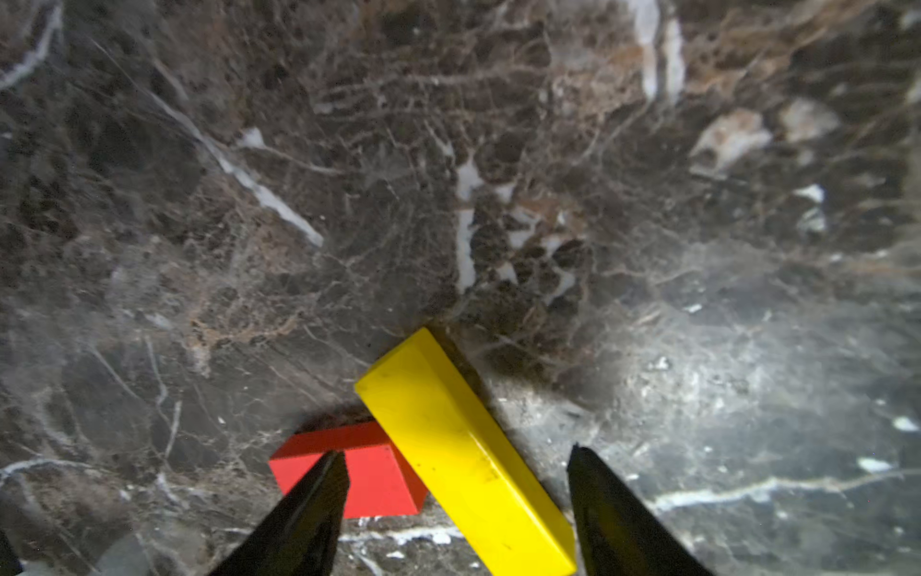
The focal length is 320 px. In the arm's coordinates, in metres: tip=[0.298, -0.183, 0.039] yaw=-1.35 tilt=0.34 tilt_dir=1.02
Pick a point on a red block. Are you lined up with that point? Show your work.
Red block: at (388, 490)
Going straight down, the gripper lands at: (458, 445)
Error right in the picture ≈ -0.027 m
Error up in the picture ≈ -0.026 m
Picture right, in the arm's axes = (cos(yaw), sin(yaw)) = (cos(-1.35), sin(-1.35)) = (0.219, -0.976)
Picture up, in the arm's axes = (-sin(yaw), cos(yaw)) = (0.976, 0.219)
Move = error right × picture right + error up × picture up = -0.027 × (0.219, -0.976) + (-0.026) × (0.976, 0.219) = (-0.031, 0.021) m
Target = tip + move = (0.298, -0.183) + (-0.031, 0.021) = (0.267, -0.162) m
Length of the move = √((-0.031)² + 0.021²) = 0.037 m
Lined up (within 0.02 m)? 0.037 ≥ 0.02, so no
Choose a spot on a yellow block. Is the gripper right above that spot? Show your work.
Yellow block: at (417, 394)
Going straight down, the gripper lands at: (458, 445)
Error right in the picture ≈ -0.014 m
Error up in the picture ≈ 0.014 m
Picture right, in the arm's axes = (cos(yaw), sin(yaw)) = (cos(-1.35), sin(-1.35)) = (0.219, -0.976)
Picture up, in the arm's axes = (-sin(yaw), cos(yaw)) = (0.976, 0.219)
Move = error right × picture right + error up × picture up = -0.014 × (0.219, -0.976) + 0.014 × (0.976, 0.219) = (0.011, 0.017) m
Target = tip + move = (0.298, -0.183) + (0.011, 0.017) = (0.309, -0.166) m
Length of the move = √(0.011² + 0.017²) = 0.02025 m
Lined up (within 0.02 m)? 0.02025 ≥ 0.02, so no
